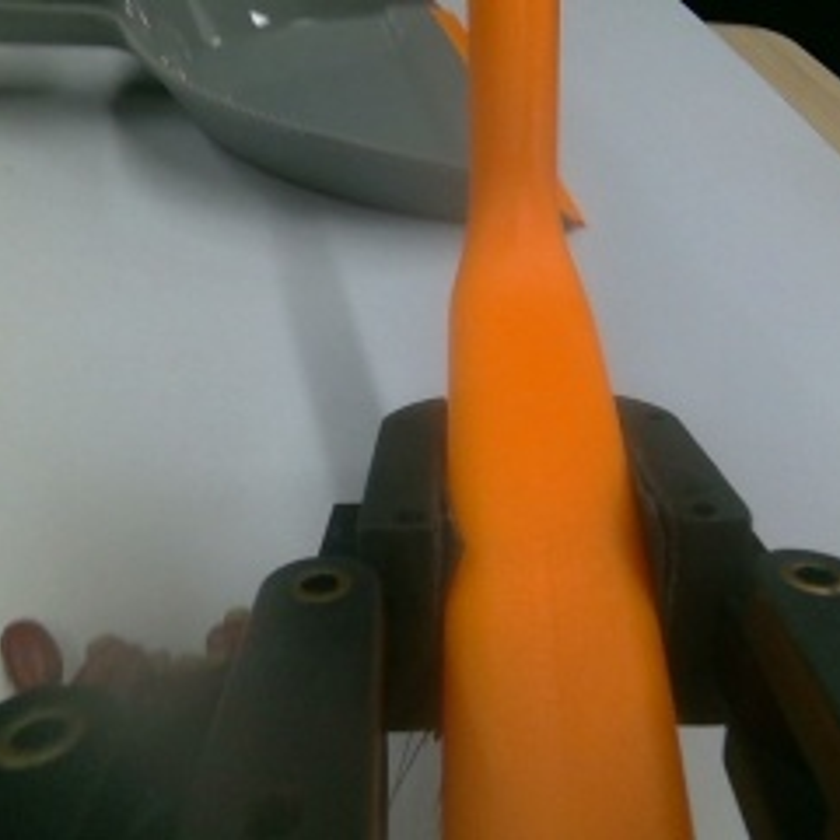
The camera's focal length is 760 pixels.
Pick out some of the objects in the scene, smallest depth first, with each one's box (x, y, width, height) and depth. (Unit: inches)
1. brown nut: [0, 620, 63, 73]; 5.4 in
2. brown nut: [74, 634, 84, 66]; 5.5 in

